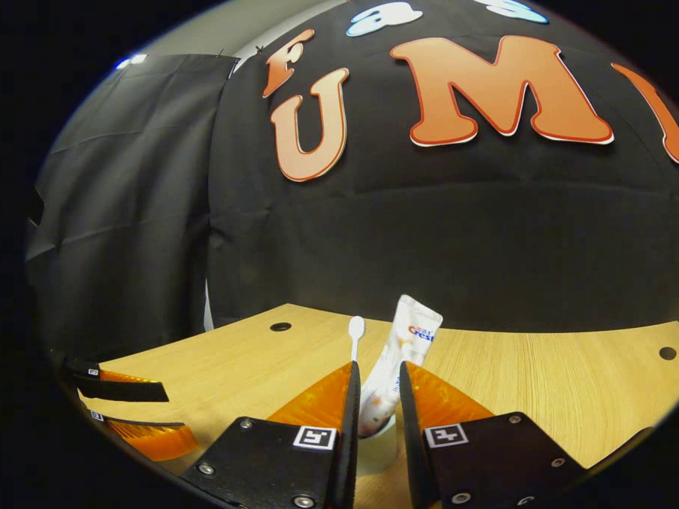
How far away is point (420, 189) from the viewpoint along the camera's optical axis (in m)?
0.38

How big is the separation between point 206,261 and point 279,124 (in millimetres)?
557

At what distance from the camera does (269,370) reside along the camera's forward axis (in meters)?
0.35

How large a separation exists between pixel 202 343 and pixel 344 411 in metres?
0.52

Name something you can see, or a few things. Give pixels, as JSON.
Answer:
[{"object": "cup", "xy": [375, 449]}, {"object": "toothbrush", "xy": [355, 334]}, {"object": "toothpaste tube", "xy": [408, 334]}]

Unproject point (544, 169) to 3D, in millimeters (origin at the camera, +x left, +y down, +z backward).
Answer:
(-291, -149, -230)

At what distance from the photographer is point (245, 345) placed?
0.45 meters

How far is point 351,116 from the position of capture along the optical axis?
0.42 metres

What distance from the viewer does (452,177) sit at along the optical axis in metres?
0.34

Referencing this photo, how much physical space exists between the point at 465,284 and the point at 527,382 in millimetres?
221

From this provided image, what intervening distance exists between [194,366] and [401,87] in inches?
28.15

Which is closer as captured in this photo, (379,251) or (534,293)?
(534,293)

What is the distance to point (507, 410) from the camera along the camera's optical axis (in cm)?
16.3

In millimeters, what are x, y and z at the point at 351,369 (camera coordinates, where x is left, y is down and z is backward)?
(-5, 79, -129)

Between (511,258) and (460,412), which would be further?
(511,258)

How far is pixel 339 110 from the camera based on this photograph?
0.44 meters

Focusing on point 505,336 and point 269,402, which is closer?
point 269,402

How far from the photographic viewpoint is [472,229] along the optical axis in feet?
1.11
